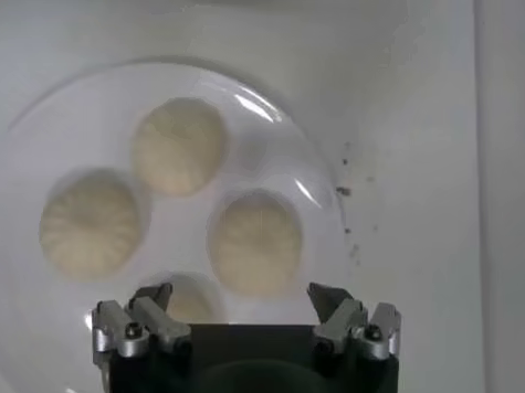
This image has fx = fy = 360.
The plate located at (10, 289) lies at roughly 28.8 cm from the camera.
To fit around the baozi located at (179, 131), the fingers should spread 7.5 cm.
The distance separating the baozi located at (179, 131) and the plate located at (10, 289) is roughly 18.8 cm.
